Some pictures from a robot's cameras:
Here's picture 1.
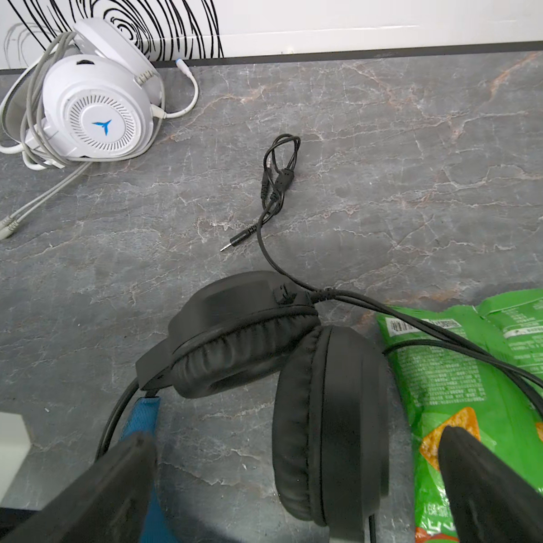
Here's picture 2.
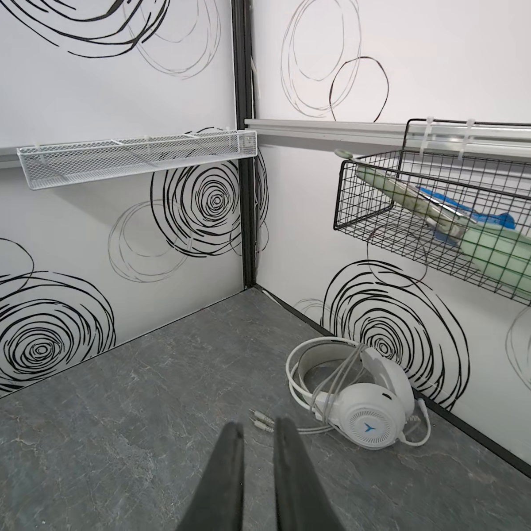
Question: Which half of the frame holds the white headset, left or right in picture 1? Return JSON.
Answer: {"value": "left"}

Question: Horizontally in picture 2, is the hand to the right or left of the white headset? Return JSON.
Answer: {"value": "left"}

